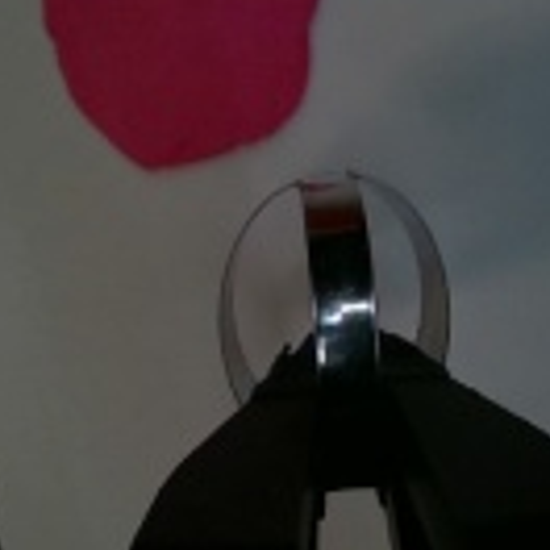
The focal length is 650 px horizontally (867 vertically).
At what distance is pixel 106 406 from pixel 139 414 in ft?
0.04

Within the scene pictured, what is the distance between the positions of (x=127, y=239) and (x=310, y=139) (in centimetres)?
6.4

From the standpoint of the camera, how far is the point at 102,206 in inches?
8.37

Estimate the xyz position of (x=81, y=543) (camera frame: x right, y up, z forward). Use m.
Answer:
(-0.068, -0.071, 0.231)

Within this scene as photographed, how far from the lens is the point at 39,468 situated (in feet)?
0.75

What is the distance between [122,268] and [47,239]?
25 mm

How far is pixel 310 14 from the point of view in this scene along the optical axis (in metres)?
0.20

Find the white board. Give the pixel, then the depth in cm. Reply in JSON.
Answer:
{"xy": [481, 47], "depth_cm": 19.7}

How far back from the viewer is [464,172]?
0.664ft

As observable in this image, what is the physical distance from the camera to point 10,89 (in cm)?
21.0

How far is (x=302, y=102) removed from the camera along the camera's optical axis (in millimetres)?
203

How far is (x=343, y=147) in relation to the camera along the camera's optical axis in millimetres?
204

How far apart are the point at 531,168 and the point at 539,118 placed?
0.039 feet

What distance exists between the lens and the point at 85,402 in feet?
0.73

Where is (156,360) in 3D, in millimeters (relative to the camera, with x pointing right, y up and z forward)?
(-39, -21, 219)
